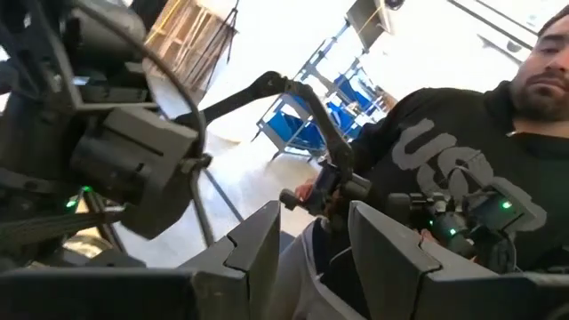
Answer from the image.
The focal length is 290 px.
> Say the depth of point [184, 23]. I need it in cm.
339.8 centimetres
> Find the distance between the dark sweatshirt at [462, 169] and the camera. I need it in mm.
516 millimetres
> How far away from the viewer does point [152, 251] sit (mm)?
1630 millimetres
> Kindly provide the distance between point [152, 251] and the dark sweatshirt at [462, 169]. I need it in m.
1.630 metres
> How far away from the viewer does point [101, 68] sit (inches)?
7.7 inches
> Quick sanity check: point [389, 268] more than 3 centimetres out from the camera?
yep
